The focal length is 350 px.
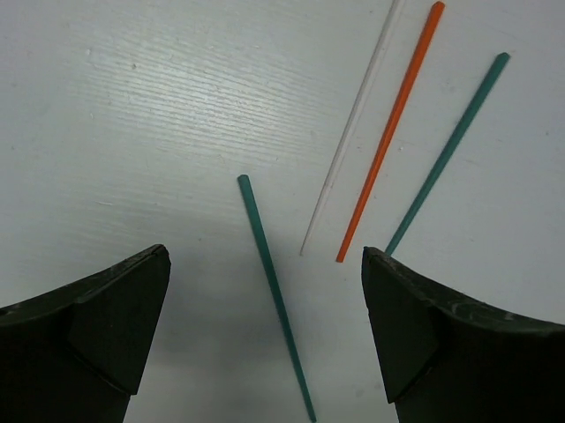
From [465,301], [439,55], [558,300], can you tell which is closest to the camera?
[465,301]

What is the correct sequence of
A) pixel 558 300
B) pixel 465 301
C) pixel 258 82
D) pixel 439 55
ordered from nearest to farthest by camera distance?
1. pixel 465 301
2. pixel 258 82
3. pixel 439 55
4. pixel 558 300

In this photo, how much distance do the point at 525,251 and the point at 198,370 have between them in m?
0.27

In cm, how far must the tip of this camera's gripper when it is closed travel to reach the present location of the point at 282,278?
9.2

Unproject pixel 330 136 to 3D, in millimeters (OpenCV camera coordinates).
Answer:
(36, -53, 231)

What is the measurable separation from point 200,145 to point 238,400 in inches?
6.99

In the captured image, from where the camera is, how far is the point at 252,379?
0.796ft

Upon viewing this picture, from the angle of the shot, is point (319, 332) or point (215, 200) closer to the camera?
point (215, 200)

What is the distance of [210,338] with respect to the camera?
0.764ft

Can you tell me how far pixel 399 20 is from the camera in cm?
23.0

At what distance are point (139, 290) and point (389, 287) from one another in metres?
0.08

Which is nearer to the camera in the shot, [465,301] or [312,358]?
[465,301]

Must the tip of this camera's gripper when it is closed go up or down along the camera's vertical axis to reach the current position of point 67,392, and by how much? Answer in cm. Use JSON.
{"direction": "down", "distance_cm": 2.5}

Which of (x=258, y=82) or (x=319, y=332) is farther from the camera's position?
(x=319, y=332)

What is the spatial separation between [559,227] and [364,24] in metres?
0.23

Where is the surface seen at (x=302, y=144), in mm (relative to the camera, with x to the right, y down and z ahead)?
(17, -47, 228)

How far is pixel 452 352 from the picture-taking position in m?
0.07

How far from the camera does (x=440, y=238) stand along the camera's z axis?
0.846ft

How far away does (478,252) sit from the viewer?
0.873 ft

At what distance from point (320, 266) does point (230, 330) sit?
0.07 metres

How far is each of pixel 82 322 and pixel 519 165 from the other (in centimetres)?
30.2

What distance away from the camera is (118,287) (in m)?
0.10

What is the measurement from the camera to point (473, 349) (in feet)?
0.21

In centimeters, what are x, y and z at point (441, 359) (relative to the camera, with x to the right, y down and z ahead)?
(3.6, 3.2, 7.5)

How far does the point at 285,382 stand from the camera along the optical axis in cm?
24.8

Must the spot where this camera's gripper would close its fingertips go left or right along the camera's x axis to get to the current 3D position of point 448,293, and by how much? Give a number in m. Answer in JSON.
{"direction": "right", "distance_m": 0.052}

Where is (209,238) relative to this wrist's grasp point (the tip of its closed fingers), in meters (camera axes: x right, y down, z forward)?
(-0.037, -0.002, 0.074)
